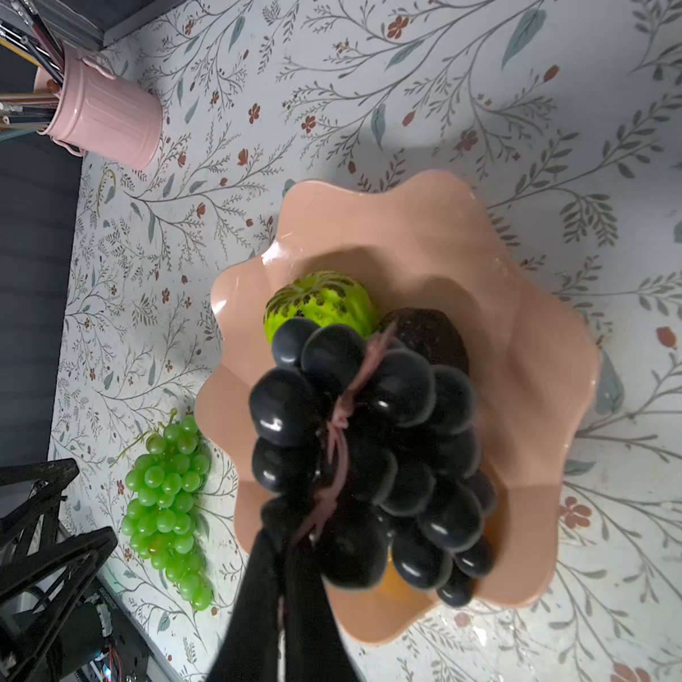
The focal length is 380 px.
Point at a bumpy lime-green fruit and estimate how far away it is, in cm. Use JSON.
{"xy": [324, 296], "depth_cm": 22.9}
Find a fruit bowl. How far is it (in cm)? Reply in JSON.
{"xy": [412, 240], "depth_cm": 23.2}
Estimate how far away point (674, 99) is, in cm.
18.8
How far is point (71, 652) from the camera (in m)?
0.459
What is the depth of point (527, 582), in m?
0.164
